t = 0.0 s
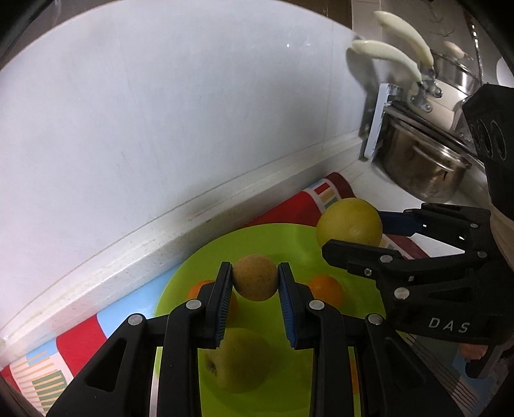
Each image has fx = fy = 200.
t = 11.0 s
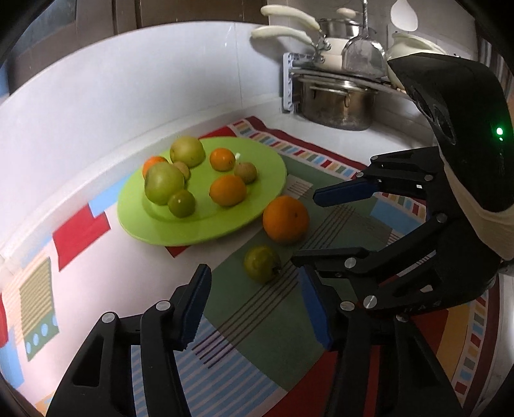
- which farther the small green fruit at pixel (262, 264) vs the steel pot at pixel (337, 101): the steel pot
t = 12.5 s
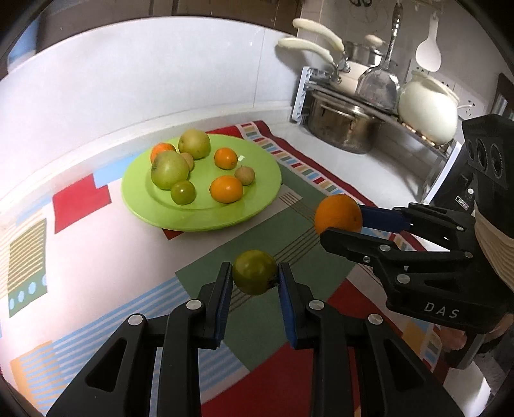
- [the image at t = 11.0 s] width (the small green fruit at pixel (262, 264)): 0.027 m
